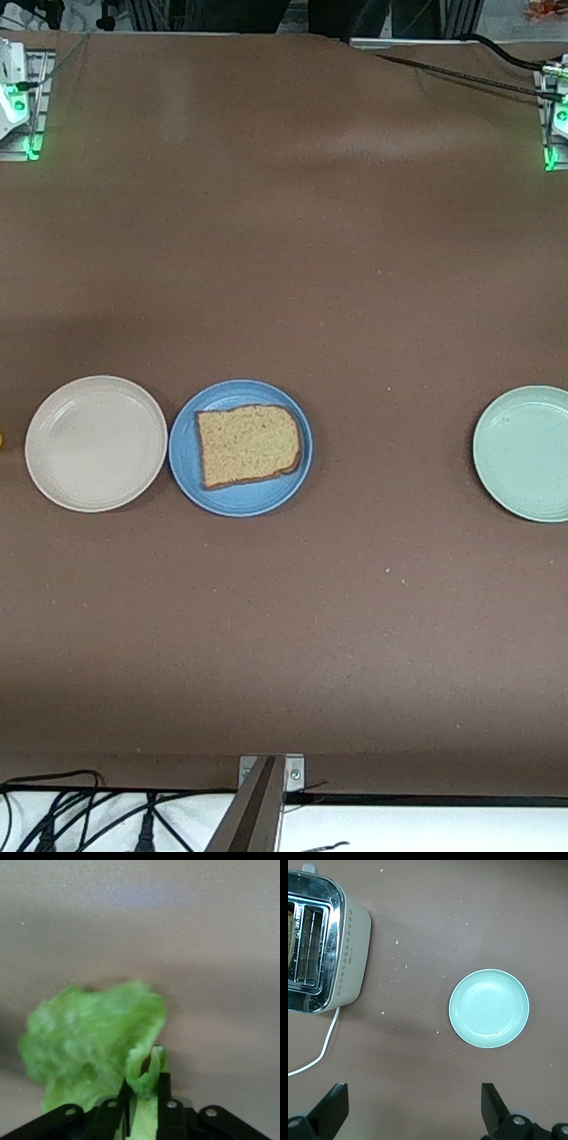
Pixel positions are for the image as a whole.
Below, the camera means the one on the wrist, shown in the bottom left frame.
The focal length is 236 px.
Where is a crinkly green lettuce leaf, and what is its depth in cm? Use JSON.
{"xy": [84, 1038], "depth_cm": 14.4}
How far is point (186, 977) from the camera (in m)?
0.14
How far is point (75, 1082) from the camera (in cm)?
15.2
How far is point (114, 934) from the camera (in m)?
0.14
